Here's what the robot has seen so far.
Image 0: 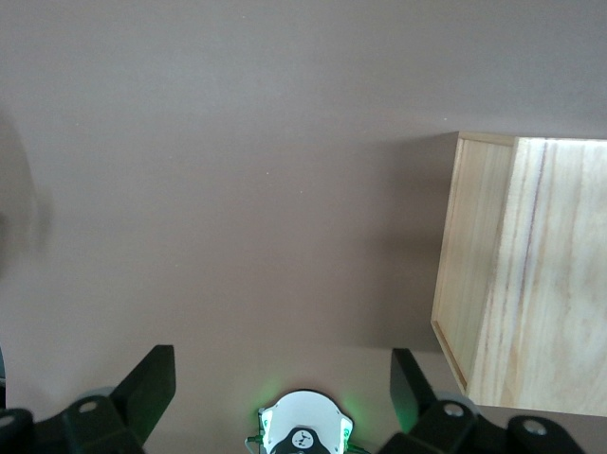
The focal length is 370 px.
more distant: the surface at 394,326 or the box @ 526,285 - The surface at 394,326
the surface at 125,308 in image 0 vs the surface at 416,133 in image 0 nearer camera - The surface at 416,133 in image 0
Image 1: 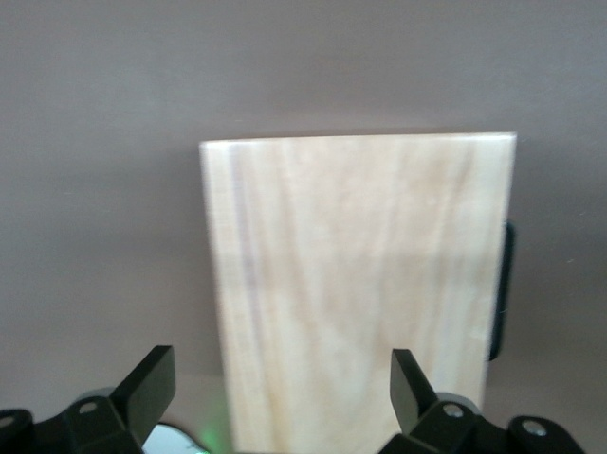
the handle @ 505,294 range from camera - 0.55 m
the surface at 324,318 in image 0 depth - 0.70 m
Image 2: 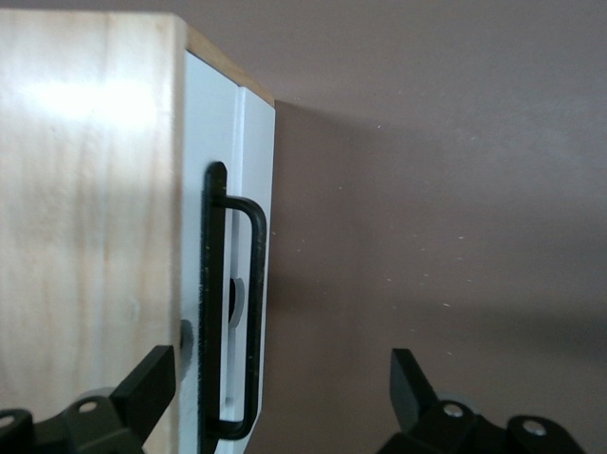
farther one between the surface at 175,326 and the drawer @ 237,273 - The drawer @ 237,273
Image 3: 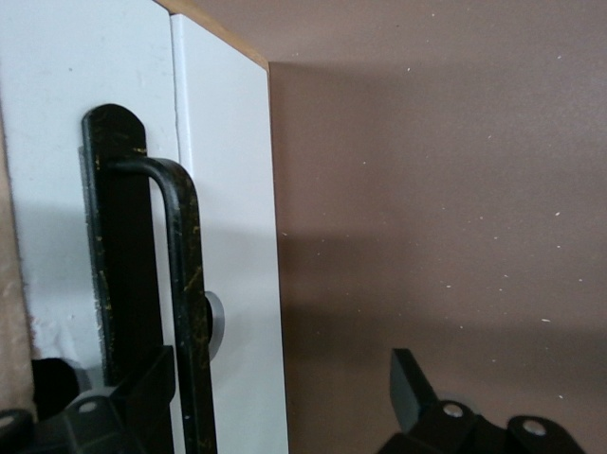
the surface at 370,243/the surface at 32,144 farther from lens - The surface at 370,243
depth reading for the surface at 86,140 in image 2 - 0.17 m
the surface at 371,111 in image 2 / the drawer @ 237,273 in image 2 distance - 0.21 m
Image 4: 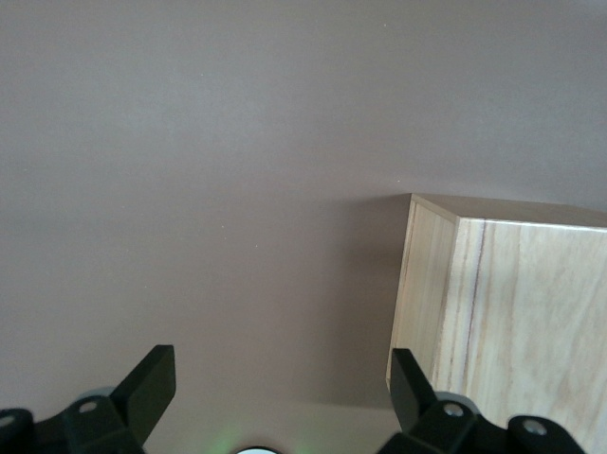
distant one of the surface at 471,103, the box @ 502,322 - The surface at 471,103
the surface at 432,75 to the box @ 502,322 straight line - 0.37 m
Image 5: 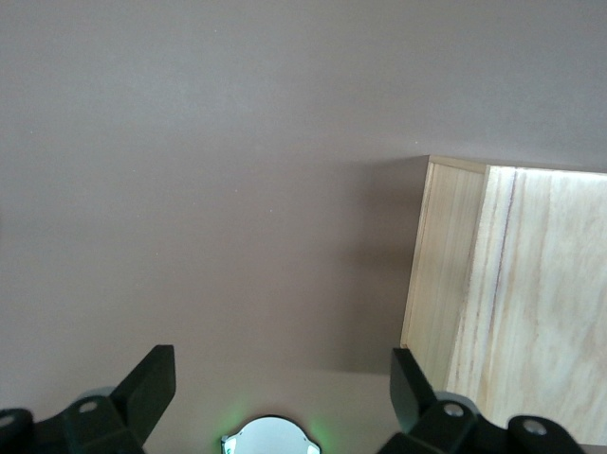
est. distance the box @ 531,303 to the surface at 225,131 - 0.49 m
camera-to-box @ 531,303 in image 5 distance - 0.42 m
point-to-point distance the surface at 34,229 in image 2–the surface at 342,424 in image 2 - 0.36 m
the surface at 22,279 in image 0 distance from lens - 0.74 m
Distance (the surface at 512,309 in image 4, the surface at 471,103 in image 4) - 0.33 m
